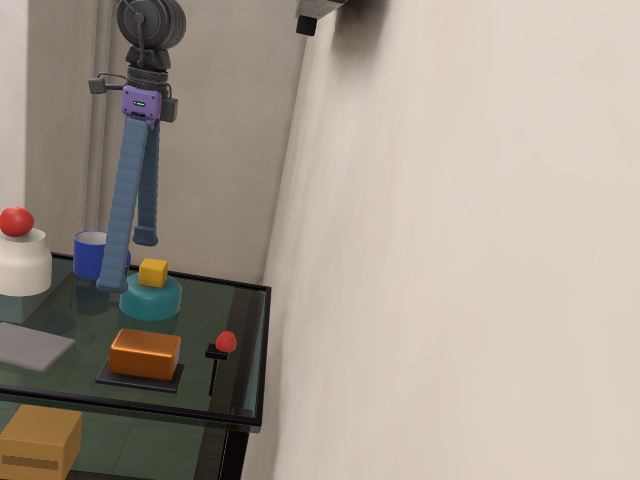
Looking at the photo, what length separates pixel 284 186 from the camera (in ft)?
7.576

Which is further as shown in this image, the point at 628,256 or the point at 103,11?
the point at 103,11

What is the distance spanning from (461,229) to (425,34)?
0.175m

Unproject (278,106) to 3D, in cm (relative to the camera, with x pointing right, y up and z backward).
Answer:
(-21.4, 68.9, -280.3)

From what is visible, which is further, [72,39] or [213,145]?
[213,145]

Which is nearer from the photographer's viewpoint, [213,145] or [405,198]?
[405,198]

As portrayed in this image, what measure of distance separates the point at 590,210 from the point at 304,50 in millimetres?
2742

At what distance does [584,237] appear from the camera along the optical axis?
14.4 centimetres

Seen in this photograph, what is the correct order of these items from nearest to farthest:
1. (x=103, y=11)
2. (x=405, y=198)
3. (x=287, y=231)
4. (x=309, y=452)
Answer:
1. (x=405, y=198)
2. (x=309, y=452)
3. (x=287, y=231)
4. (x=103, y=11)

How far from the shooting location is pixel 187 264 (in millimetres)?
3080

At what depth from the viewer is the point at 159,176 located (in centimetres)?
289.7

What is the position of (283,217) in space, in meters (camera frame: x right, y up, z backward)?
(-0.128, 0.079, -1.905)

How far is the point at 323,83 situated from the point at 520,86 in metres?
0.976

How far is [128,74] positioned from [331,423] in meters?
0.667

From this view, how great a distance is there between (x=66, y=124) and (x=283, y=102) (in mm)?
1033

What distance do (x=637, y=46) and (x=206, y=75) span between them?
2.788 m

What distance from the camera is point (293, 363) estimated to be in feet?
2.588

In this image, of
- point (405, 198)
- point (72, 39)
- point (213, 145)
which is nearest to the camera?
point (405, 198)

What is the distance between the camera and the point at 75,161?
2.576 metres

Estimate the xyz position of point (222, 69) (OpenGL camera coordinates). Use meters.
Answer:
(-0.489, 0.856, -2.726)

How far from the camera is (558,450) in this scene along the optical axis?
13.9 cm

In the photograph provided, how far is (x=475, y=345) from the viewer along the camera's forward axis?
0.650 feet

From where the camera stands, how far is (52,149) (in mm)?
2279
